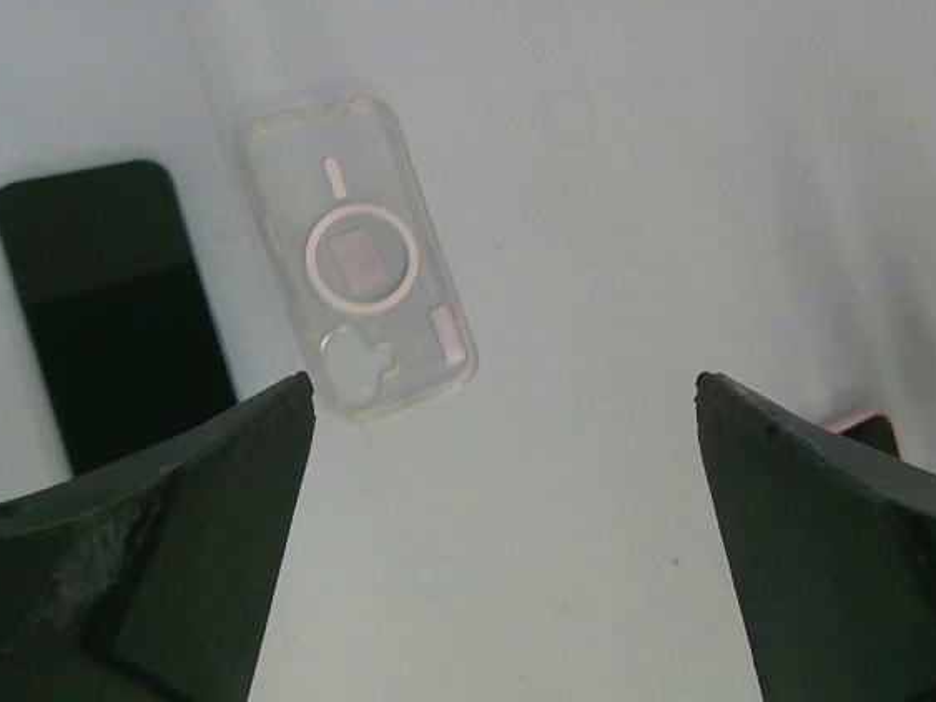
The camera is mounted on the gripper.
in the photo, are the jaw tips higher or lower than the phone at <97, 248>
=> The jaw tips are lower in the photo.
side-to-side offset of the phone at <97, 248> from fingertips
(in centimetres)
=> That's 17.4 centimetres left.
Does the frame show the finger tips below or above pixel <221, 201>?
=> The finger tips appear below pixel <221, 201> in the frame.
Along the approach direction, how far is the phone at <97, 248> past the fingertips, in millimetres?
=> 113 millimetres in the pointing direction.
